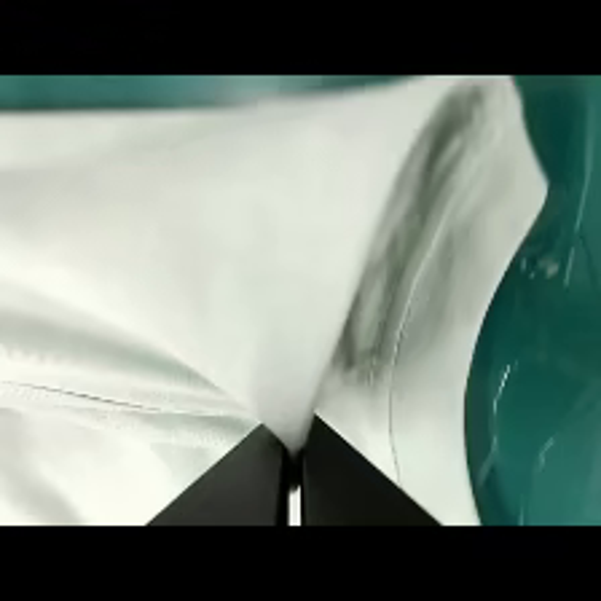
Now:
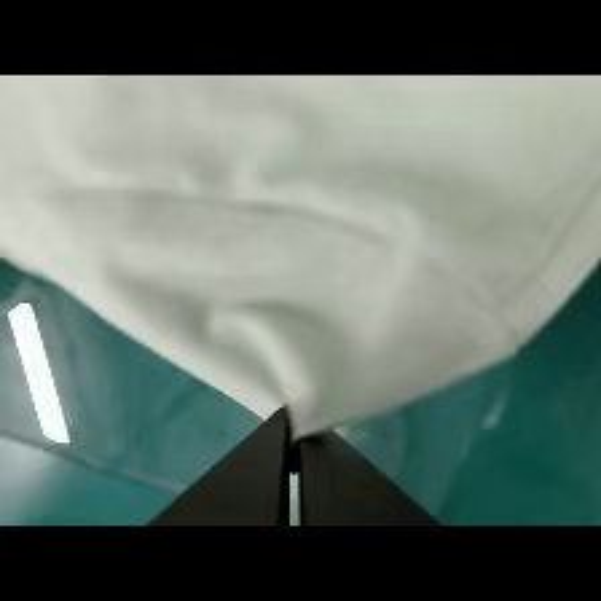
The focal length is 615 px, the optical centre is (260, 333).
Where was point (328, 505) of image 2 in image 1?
on the gripper
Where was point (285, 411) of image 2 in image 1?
on the gripper
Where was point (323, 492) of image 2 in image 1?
on the gripper
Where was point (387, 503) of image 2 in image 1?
on the gripper
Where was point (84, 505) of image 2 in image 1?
out of view
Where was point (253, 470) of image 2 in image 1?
on the gripper
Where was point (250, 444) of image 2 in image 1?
on the gripper
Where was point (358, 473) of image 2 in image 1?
on the gripper
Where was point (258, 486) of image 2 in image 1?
on the gripper
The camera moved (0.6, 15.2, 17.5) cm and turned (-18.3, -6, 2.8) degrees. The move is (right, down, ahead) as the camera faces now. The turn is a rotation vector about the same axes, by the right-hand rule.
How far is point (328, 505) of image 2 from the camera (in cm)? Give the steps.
In image 1: it moves with the camera, so can't triangulate
Depth by eye ≈ 11.1 cm
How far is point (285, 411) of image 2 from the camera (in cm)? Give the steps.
In image 1: it moves with the camera, so can't triangulate
Depth by eye ≈ 16.4 cm
